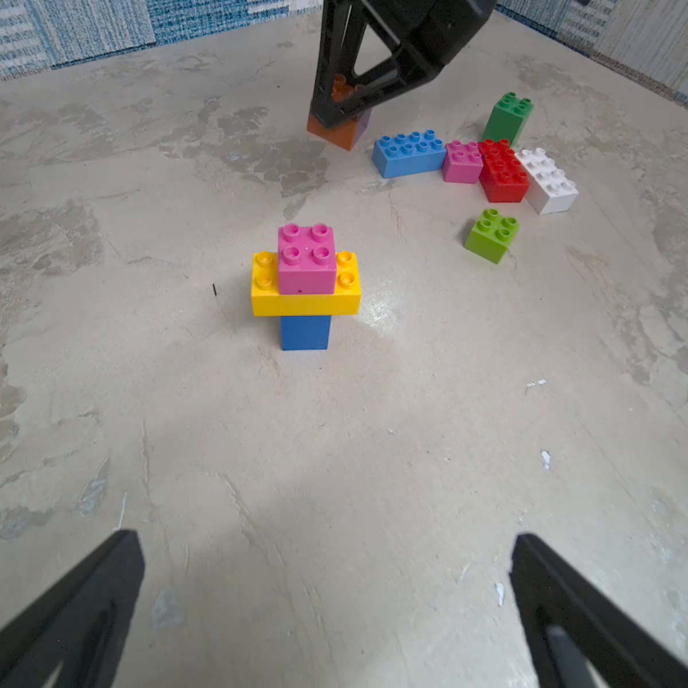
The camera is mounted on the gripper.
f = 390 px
What's the depth to the table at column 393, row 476? (Unit: centimeters) Tell me briefly.
Answer:
About 22 cm from the camera.
I need the width of the pink brick at column 305, row 259. (Unit: centimeters) Tell me briefly.
Answer:
I'd say 3 cm.
Looking at this photo, what's the depth of the light green brick at column 492, row 233? (Unit: centimeters) Tell me briefly.
Answer:
31 cm.
